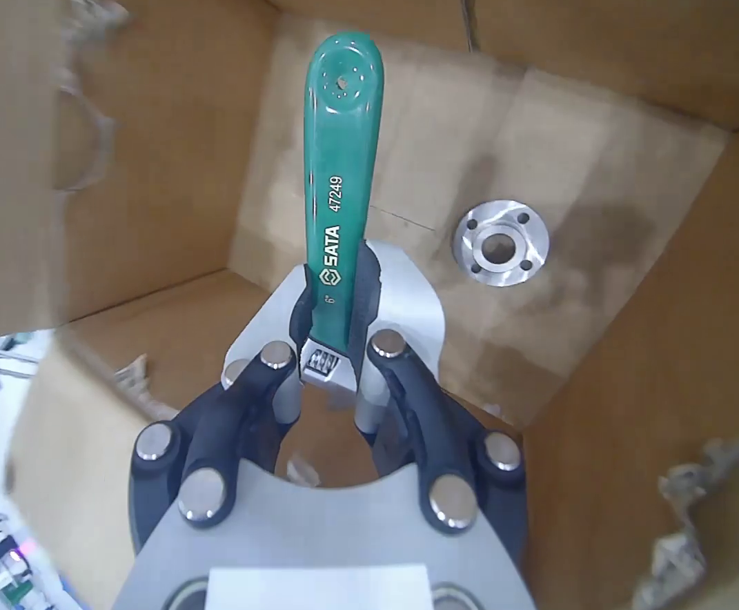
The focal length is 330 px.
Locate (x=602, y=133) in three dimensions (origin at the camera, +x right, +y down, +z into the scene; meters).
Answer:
(0.131, -0.096, 0.184)

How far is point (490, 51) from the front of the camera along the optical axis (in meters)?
0.178

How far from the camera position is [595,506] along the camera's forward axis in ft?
0.499

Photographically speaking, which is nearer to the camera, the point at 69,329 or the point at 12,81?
the point at 12,81

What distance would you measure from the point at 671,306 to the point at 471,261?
4.03 inches

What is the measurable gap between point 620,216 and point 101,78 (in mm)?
290

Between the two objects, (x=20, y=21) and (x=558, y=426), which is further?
(x=558, y=426)

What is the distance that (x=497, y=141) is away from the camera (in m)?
0.202

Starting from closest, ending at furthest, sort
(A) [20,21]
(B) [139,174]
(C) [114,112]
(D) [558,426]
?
(A) [20,21] → (C) [114,112] → (B) [139,174] → (D) [558,426]

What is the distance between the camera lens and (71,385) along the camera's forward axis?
6.71 inches

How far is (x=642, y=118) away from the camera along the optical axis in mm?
174

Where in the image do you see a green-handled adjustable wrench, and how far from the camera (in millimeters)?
(342,146), 98 millimeters

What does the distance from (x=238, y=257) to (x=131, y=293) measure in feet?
0.336

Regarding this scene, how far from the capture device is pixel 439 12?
0.148 meters

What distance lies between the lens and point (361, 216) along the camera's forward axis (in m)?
0.111

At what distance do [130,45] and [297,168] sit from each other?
0.133 metres

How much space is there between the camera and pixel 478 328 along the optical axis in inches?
9.64

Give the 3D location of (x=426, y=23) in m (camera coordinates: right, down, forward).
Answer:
(0.031, -0.152, 0.164)
